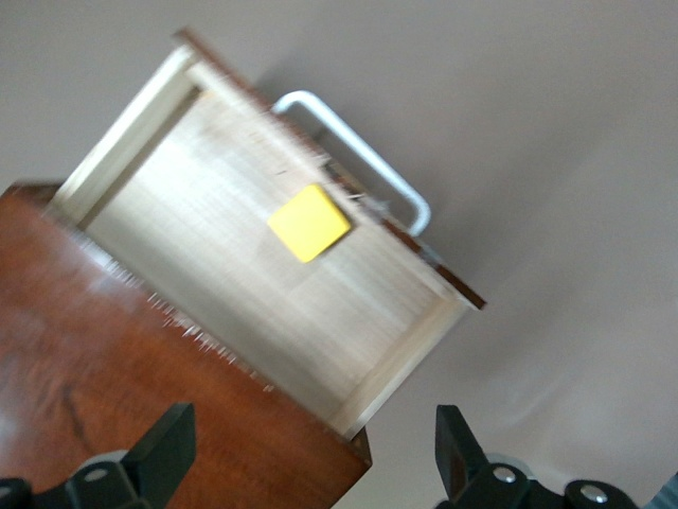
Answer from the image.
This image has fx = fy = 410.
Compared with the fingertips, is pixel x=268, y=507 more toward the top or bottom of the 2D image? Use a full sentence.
Pixel x=268, y=507 is closer to the bottom edge than the fingertips.
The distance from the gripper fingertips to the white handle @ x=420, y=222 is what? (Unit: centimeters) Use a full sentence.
Distance from the claw tips to the white handle @ x=420, y=222 is estimated at 29.4 centimeters.
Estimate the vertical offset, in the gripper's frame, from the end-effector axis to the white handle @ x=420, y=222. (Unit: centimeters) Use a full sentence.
For the arm to point straight at the white handle @ x=420, y=222, its up/down shift in the gripper's frame is 7.7 centimeters up.
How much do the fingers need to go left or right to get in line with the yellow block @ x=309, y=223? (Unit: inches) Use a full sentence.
To line the gripper up with the yellow block @ x=309, y=223, it needs to move 0.8 inches to the left.
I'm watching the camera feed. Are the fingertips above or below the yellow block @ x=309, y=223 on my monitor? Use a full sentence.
In the shot, the fingertips are below the yellow block @ x=309, y=223.
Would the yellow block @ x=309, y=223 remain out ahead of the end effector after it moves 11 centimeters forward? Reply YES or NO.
YES
